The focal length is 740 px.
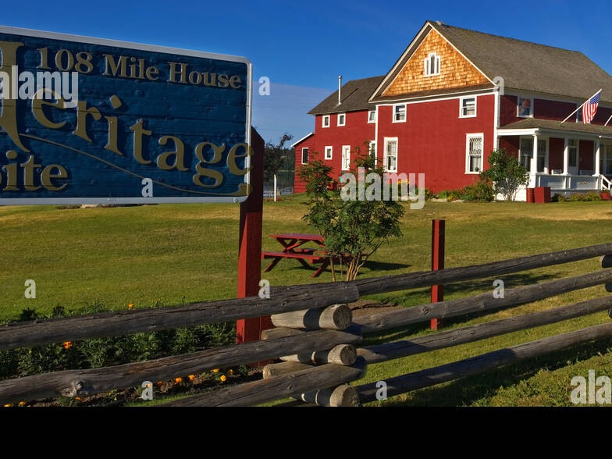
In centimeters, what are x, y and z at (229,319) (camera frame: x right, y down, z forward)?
(-52, 62, 514)

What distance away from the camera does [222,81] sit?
7.29 meters

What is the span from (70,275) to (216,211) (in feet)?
42.2

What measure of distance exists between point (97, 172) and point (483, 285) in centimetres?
805

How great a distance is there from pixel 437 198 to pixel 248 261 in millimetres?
26766

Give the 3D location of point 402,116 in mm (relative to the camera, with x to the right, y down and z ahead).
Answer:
(4992, -5845, 37774)

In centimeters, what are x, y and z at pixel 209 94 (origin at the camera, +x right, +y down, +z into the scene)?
(-92, -131, 725)

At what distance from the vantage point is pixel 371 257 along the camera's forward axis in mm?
16270

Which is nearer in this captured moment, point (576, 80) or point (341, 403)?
point (341, 403)

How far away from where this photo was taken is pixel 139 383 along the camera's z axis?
15.2ft

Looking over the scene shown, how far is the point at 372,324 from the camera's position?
18.3ft

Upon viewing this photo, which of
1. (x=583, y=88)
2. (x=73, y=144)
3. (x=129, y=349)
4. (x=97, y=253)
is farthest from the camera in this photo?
(x=583, y=88)

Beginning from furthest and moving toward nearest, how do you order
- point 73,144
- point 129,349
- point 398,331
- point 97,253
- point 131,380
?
1. point 97,253
2. point 398,331
3. point 129,349
4. point 73,144
5. point 131,380

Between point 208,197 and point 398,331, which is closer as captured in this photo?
point 208,197

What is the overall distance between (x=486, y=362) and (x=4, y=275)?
12.8m

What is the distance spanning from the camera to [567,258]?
722 centimetres

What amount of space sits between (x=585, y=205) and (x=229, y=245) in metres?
15.0

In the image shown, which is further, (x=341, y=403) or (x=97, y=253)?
(x=97, y=253)

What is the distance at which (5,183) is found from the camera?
6.36 m

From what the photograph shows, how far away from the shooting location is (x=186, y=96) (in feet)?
23.4

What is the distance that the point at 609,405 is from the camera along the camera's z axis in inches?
220

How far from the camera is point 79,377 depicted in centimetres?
448

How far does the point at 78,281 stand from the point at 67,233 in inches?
329
